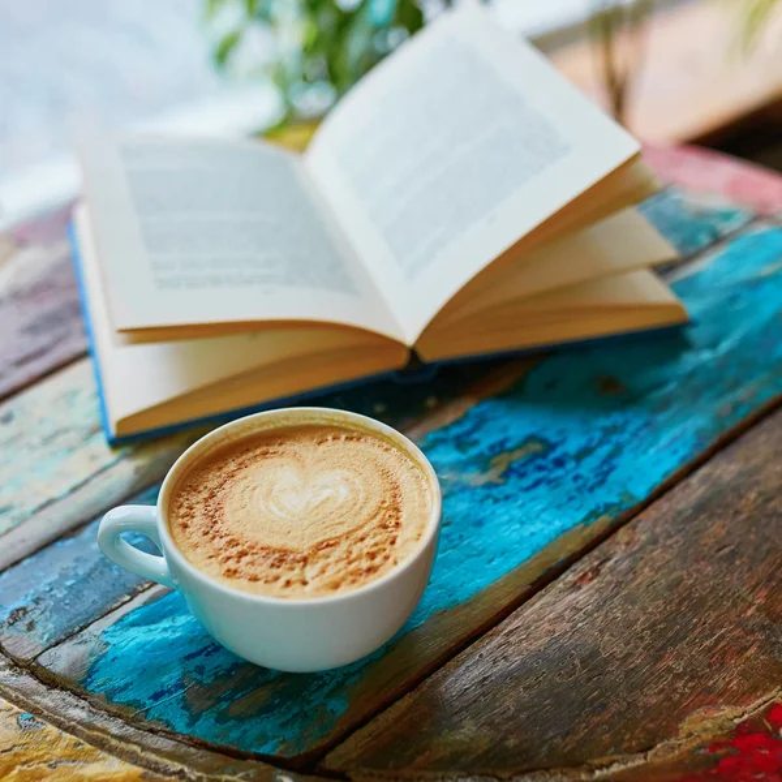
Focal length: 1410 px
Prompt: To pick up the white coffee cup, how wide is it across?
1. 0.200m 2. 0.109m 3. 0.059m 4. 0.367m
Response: 2

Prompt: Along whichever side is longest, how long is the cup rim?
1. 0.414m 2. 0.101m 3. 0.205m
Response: 2

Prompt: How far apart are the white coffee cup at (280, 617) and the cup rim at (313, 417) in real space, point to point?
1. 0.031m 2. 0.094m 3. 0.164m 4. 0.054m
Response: 2

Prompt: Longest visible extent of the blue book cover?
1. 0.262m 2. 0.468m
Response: 1

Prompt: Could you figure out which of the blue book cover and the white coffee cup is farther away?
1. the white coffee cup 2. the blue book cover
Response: 2

